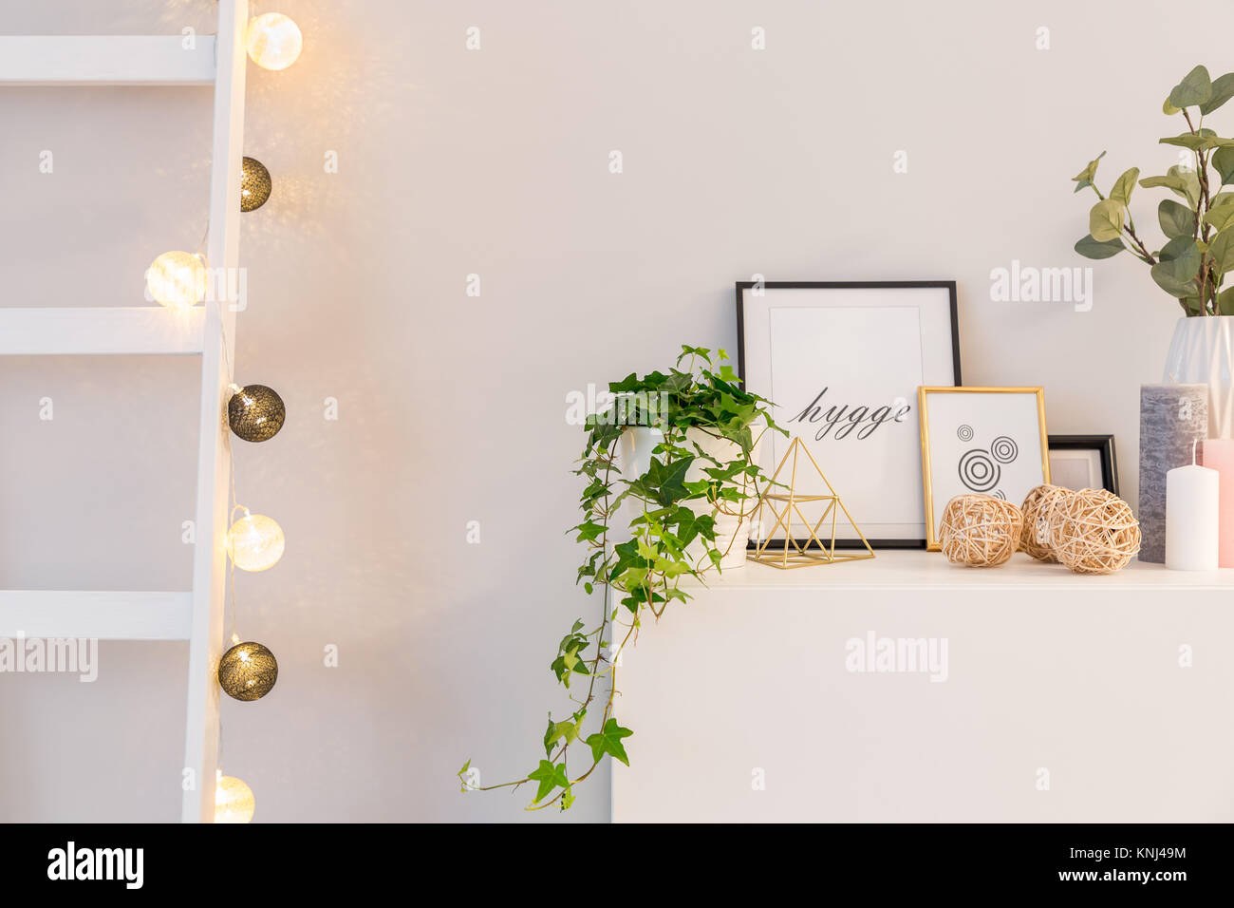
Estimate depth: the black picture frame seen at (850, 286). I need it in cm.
Around 133.6cm.
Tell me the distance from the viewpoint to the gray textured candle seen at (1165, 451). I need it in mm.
Maybe 1199mm.
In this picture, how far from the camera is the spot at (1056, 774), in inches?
Depth: 41.3in.
